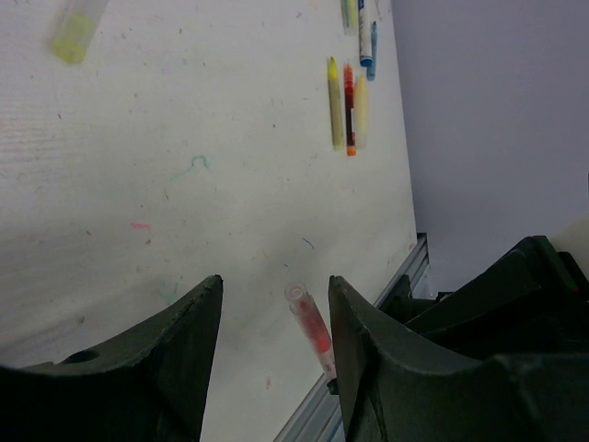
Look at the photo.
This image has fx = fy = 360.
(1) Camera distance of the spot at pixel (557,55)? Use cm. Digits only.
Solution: 59
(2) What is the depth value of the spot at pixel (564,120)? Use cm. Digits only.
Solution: 61
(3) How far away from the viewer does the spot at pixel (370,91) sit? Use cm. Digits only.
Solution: 53
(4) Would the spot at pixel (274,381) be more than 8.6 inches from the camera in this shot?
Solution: yes
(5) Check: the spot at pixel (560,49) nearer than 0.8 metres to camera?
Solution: yes
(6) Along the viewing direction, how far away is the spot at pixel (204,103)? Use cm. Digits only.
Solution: 24
